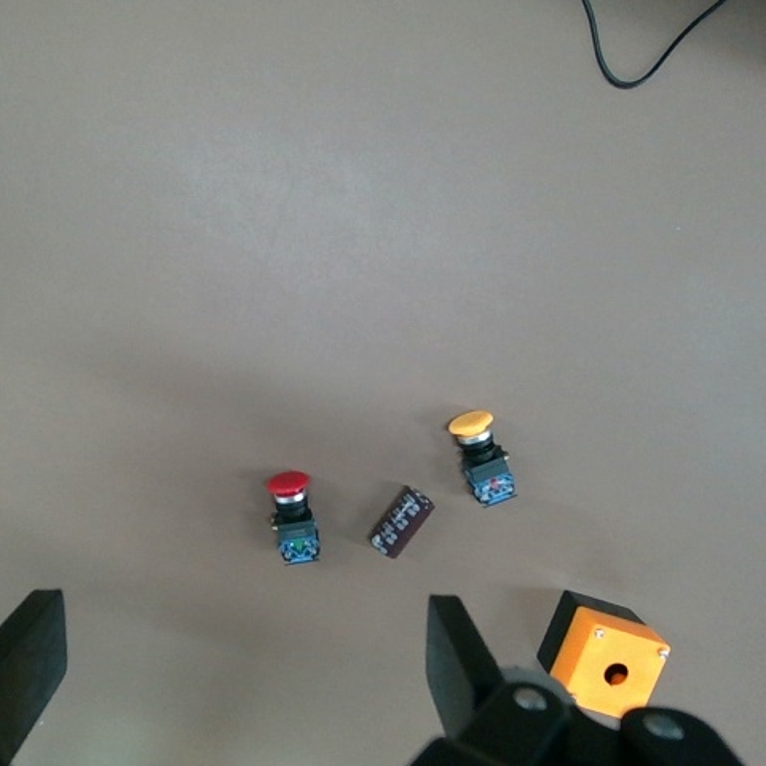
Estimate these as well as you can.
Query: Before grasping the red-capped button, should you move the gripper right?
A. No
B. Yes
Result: B.
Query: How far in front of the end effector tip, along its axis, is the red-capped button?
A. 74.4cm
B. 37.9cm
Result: B.
